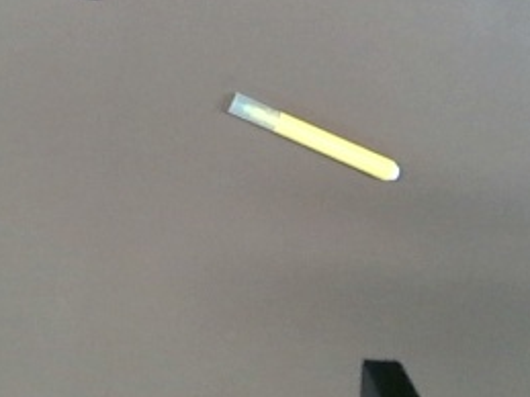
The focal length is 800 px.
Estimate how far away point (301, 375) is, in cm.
60.4
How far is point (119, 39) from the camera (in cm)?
56.4
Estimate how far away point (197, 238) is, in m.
0.587
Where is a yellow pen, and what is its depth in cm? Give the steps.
Location: (250, 109)
Edge pixels: (231, 101), (399, 175)
Apparent size = √((399 − 231)² + (175 − 101)²) = 184 px
Actual size ≈ 13.5 cm
Distance = focal length × actual size / apparent size = 800 × 13.5 / 184 = 58.7 cm
